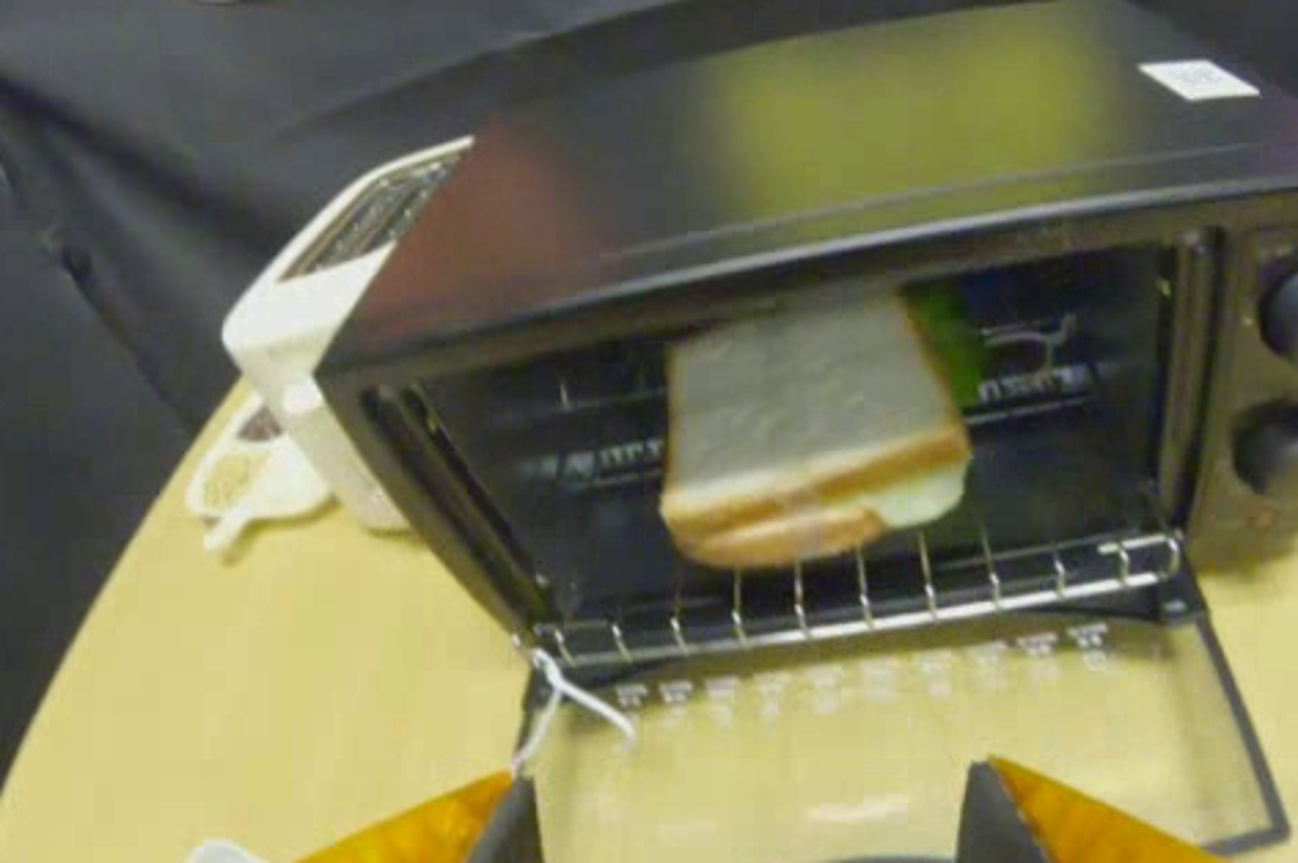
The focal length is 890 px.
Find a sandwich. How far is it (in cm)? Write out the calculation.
Location: (823, 452)
Edge pixels: (666, 462), (953, 397)
Size in the image = √((953 - 666)² + (462 - 397)²) = 294 px
Actual size ≈ 10.2 cm
Distance = focal length · actual size / size in the image = 890 · 10.2 / 294 = 30.9 cm
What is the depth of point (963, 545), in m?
0.332
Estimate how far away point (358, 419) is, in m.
0.265
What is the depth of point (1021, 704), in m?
0.307
